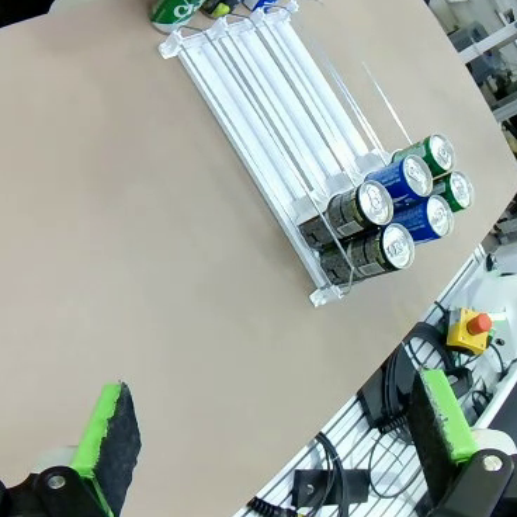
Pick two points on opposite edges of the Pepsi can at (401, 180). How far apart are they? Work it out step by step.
Physical span ≈ 5.3 cm
Edges: (392, 162), (412, 202)
Span in pixels = √((412 − 392)² + (202 − 162)²) = 45 px
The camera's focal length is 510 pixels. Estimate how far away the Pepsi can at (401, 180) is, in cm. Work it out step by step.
Depth = focal length × physical span ÷ span in pixels = 510 × 5.3 ÷ 45 = 60.1 cm
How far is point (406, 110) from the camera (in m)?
0.834
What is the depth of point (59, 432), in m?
0.441
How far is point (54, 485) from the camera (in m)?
0.094
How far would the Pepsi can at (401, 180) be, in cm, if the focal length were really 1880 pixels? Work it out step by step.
Depth = focal length × physical span ÷ span in pixels = 1880 × 5.3 ÷ 45 = 221.4 cm
